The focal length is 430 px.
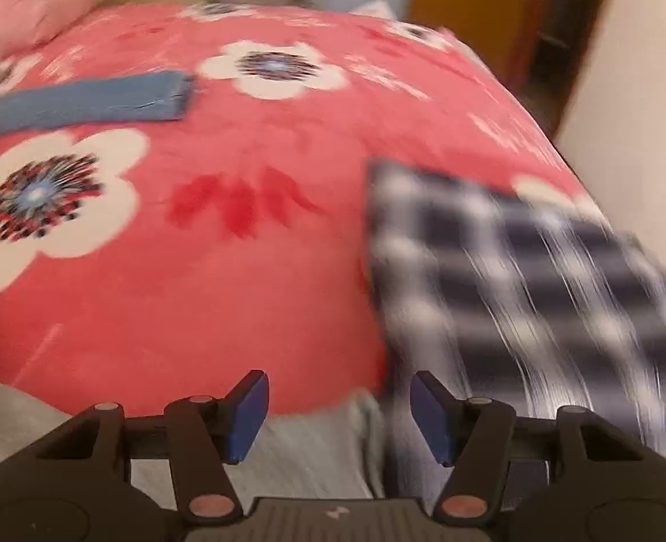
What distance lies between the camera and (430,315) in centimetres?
22.2

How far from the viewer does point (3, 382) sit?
0.22 metres

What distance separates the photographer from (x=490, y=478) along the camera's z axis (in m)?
0.07

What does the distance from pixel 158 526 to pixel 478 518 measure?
4.8 cm

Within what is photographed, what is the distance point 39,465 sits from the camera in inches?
2.30

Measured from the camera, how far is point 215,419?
3.95 inches

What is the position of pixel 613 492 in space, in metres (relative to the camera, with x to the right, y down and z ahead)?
(0.047, 0.036, 0.053)

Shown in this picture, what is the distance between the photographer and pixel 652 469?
5.6 centimetres

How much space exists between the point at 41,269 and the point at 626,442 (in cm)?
37.9

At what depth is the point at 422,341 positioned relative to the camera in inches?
8.09

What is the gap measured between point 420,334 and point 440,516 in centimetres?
15.6

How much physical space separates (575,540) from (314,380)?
21.1 centimetres

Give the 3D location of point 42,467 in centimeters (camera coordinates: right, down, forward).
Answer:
(-5.3, 3.4, 5.8)

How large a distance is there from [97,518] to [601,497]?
81 mm

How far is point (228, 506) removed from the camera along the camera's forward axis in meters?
0.06

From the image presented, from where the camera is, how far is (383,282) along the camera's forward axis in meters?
0.24

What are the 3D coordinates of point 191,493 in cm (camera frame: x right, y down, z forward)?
(-2.4, 3.6, 6.1)

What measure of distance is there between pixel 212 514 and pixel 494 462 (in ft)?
0.17
